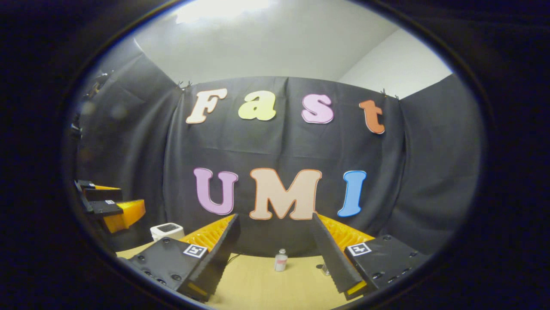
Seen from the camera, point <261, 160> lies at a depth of 544 mm.
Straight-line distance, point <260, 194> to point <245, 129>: 312 mm.
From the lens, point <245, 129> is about 567 mm away.
